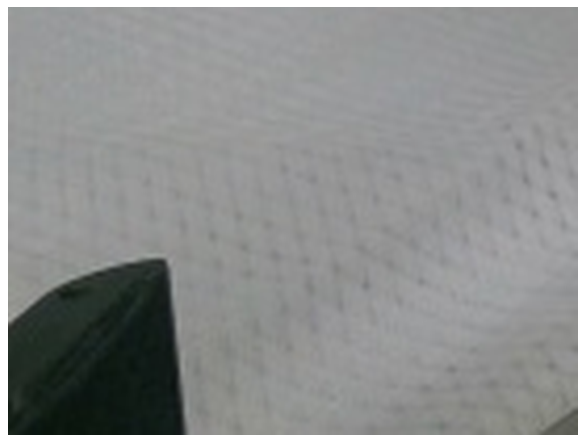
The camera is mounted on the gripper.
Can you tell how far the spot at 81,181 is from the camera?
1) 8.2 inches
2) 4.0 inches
1) 8.2 inches
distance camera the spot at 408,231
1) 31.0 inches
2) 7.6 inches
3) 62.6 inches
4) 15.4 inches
2) 7.6 inches
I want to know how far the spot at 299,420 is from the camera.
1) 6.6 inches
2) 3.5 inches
1) 6.6 inches
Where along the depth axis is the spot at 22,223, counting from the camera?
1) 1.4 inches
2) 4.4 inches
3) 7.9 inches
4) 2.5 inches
3) 7.9 inches
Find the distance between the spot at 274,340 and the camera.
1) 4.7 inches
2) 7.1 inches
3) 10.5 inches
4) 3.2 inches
2) 7.1 inches
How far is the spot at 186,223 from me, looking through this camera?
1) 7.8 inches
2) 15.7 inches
1) 7.8 inches
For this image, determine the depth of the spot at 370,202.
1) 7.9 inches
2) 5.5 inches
1) 7.9 inches
